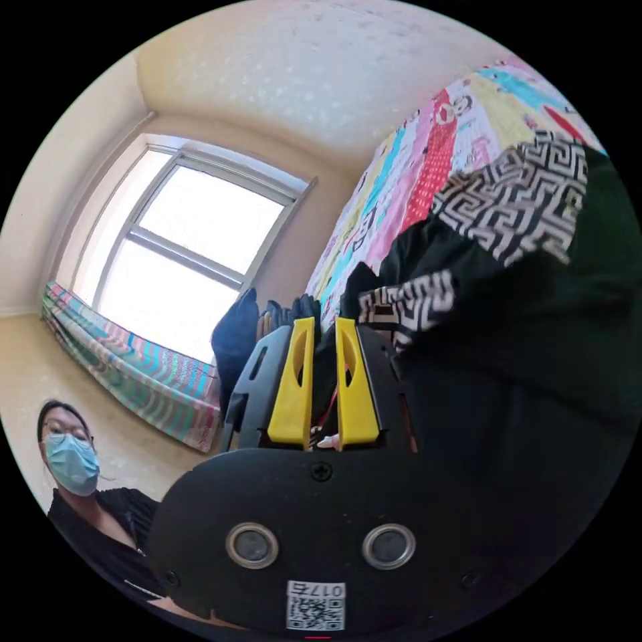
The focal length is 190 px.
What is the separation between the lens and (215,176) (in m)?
1.11

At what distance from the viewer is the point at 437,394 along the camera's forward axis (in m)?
0.14

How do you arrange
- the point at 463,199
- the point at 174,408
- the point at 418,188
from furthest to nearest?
the point at 174,408
the point at 418,188
the point at 463,199

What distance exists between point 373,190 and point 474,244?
2.076 ft

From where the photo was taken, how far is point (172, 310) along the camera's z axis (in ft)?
3.75

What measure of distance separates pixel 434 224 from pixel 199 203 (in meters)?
1.69

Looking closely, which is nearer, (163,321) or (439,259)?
(439,259)

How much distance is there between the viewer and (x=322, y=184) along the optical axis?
1172mm

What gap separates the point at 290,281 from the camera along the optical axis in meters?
1.19

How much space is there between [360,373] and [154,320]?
165.3 cm

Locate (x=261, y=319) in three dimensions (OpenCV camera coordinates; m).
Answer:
(-0.167, -0.021, 0.514)

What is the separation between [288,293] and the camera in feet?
3.90

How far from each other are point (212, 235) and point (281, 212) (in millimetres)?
558

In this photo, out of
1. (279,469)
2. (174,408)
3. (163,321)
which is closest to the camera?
(279,469)

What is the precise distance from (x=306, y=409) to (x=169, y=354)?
137.3 centimetres

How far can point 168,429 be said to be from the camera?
2.652 feet

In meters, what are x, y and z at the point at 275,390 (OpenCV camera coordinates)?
(-0.019, 0.026, 0.074)

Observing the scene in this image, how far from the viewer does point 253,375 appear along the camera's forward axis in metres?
0.08

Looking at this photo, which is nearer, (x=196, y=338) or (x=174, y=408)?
(x=174, y=408)

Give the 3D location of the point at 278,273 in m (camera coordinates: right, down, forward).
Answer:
(-0.272, -0.347, 1.173)

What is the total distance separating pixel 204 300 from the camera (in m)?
1.21

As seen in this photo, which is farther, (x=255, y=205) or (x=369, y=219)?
(x=255, y=205)

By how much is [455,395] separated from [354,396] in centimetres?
10.7
